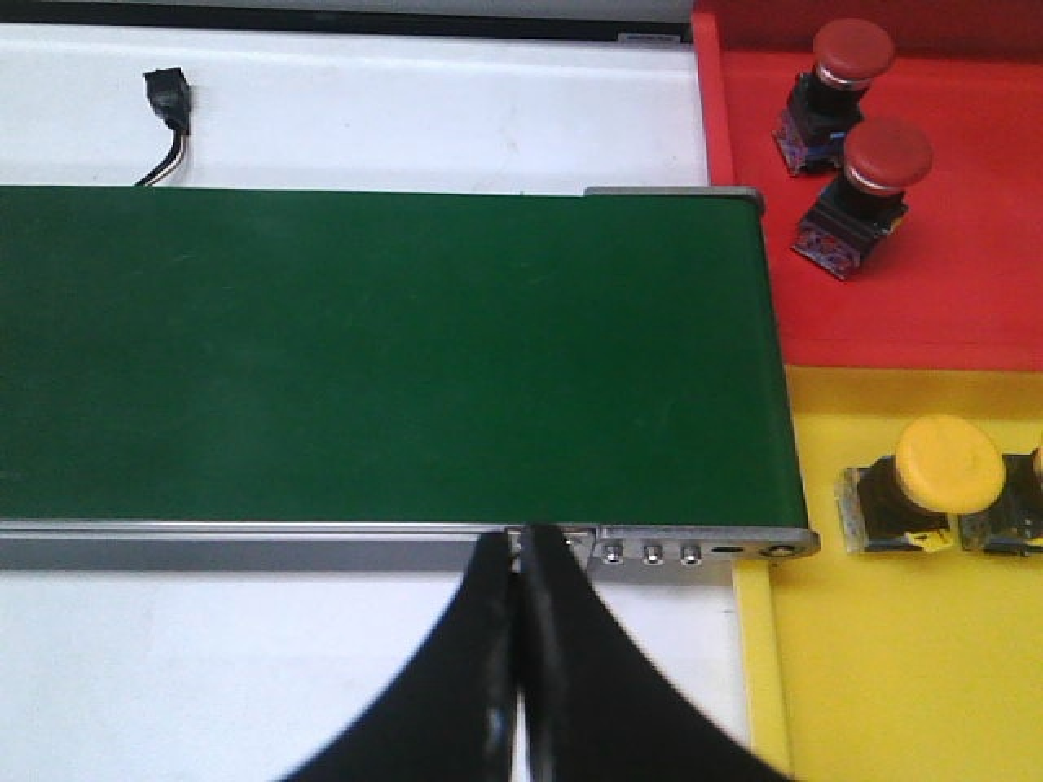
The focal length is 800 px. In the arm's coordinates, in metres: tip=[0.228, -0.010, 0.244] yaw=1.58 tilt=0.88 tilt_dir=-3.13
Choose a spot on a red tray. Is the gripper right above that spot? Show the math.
Red tray: at (947, 297)
Spot straight below the gripper: (539, 744)
Offset right in the image ~ 0.213 m
Offset up in the image ~ 0.202 m
Image right, in the arm's axes = (cos(yaw), sin(yaw)) = (cos(1.58), sin(1.58)) = (-0.009, 1.000)
Image up, in the arm's axes = (-sin(yaw), cos(yaw)) = (-1.000, -0.009)
Move = offset right * image right + offset up * image up = 0.213 * (-0.009, 1.000) + 0.202 * (-1.000, -0.009) = (-0.204, 0.211) m
New position = tip + move = (0.228, -0.010) + (-0.204, 0.211) = (0.024, 0.201) m
Distance to move = sqrt((-0.204)**2 + 0.211**2) = 0.293 m
Lined up (within 0.02 m)? 0.293 >= 0.02, so no
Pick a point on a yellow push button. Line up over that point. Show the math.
Yellow push button: at (950, 471)
Spot straight below the gripper: (539, 744)
Offset right in the image ~ 0.150 m
Offset up in the image ~ 0.081 m
Image right, in the arm's axes = (cos(yaw), sin(yaw)) = (cos(1.58), sin(1.58)) = (-0.009, 1.000)
Image up, in the arm's axes = (-sin(yaw), cos(yaw)) = (-1.000, -0.009)
Move = offset right * image right + offset up * image up = 0.150 * (-0.009, 1.000) + 0.081 * (-1.000, -0.009) = (-0.082, 0.149) m
New position = tip + move = (0.228, -0.010) + (-0.082, 0.149) = (0.146, 0.139) m
Distance to move = sqrt((-0.082)**2 + 0.149**2) = 0.170 m
Lined up already (within 0.02 m)? 0.170 >= 0.02, so no
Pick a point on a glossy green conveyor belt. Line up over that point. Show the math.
Glossy green conveyor belt: at (222, 354)
Spot straight below the gripper: (539, 744)
Offset right in the image ~ -0.119 m
Offset up in the image ~ 0.132 m
Image right, in the arm's axes = (cos(yaw), sin(yaw)) = (cos(1.58), sin(1.58)) = (-0.009, 1.000)
Image up, in the arm's axes = (-sin(yaw), cos(yaw)) = (-1.000, -0.009)
Move = offset right * image right + offset up * image up = -0.119 * (-0.009, 1.000) + 0.132 * (-1.000, -0.009) = (-0.131, -0.120) m
New position = tip + move = (0.228, -0.010) + (-0.131, -0.120) = (0.097, -0.130) m
Distance to move = sqrt((-0.131)**2 + (-0.120)**2) = 0.178 m
Lined up already (within 0.02 m)? 0.178 >= 0.02, so no
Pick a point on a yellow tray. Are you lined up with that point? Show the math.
Yellow tray: at (897, 672)
Spot straight below the gripper: (539, 744)
Offset right in the image ~ 0.146 m
Offset up in the image ~ 0.025 m
Image right, in the arm's axes = (cos(yaw), sin(yaw)) = (cos(1.58), sin(1.58)) = (-0.009, 1.000)
Image up, in the arm's axes = (-sin(yaw), cos(yaw)) = (-1.000, -0.009)
Move = offset right * image right + offset up * image up = 0.146 * (-0.009, 1.000) + 0.025 * (-1.000, -0.009) = (-0.026, 0.146) m
New position = tip + move = (0.228, -0.010) + (-0.026, 0.146) = (0.202, 0.136) m
Distance to move = sqrt((-0.026)**2 + 0.146**2) = 0.148 m
Lined up (within 0.02 m)? 0.148 >= 0.02, so no
